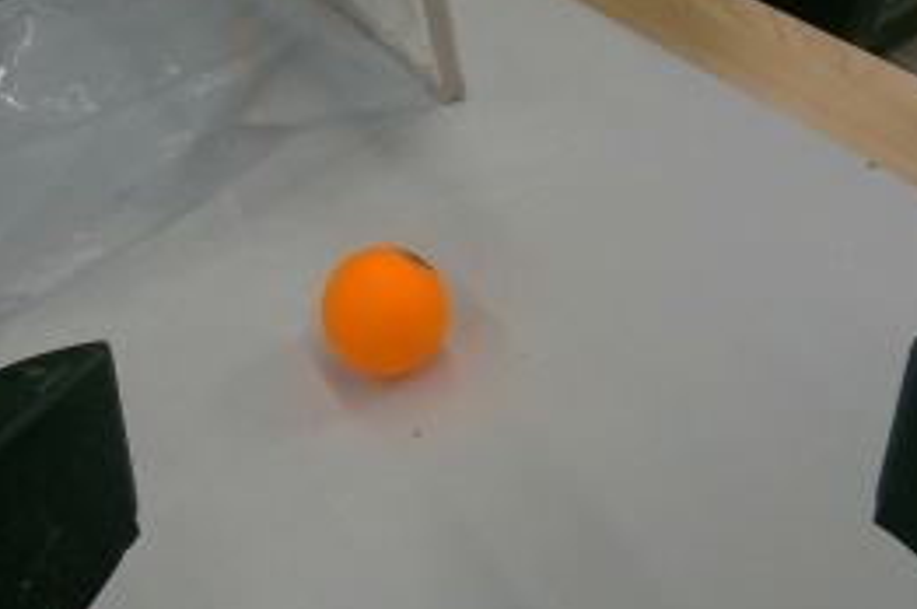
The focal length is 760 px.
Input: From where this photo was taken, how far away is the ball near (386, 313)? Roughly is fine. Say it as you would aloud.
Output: nine inches
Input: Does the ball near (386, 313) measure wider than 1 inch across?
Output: yes
